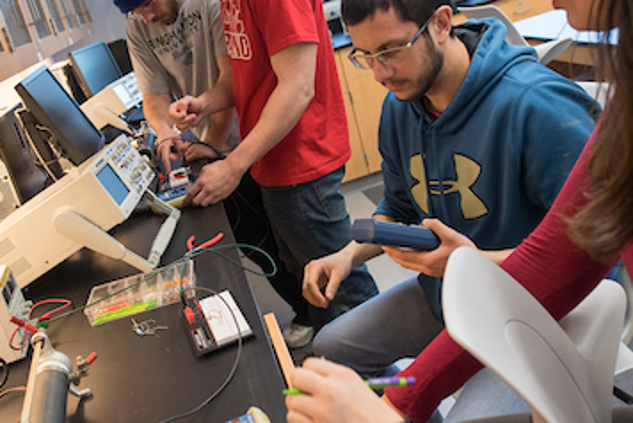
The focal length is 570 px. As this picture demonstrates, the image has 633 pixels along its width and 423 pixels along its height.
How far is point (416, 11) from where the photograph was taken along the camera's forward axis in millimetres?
1274

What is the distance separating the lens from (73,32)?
3.70m

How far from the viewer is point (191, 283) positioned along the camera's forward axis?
127 centimetres

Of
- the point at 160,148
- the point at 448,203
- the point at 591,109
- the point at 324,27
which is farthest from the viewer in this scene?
the point at 160,148

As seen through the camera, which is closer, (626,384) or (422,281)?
(422,281)

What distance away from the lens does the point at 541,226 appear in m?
0.98

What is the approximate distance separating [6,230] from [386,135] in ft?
3.18

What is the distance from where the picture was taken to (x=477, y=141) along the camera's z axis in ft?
4.07

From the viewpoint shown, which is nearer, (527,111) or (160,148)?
(527,111)

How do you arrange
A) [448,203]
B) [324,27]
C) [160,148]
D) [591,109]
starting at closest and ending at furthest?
[591,109] → [448,203] → [324,27] → [160,148]

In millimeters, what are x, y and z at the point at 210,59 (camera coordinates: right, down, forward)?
(-405, -582, 2107)

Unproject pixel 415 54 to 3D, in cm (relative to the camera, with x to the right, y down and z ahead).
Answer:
(22, -36, 128)

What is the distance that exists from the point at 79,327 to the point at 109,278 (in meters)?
0.22

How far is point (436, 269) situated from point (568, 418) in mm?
499

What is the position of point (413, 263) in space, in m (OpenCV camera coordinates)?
(0.19, 0.10, 1.17)

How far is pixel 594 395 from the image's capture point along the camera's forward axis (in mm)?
803

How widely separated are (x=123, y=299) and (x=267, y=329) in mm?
404

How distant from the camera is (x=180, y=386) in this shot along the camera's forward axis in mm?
974

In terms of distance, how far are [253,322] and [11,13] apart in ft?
6.34

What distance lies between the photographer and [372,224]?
39.3 inches

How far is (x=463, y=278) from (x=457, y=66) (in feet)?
2.52

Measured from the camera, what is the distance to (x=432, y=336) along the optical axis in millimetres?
1403

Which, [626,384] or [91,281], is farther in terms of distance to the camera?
[626,384]
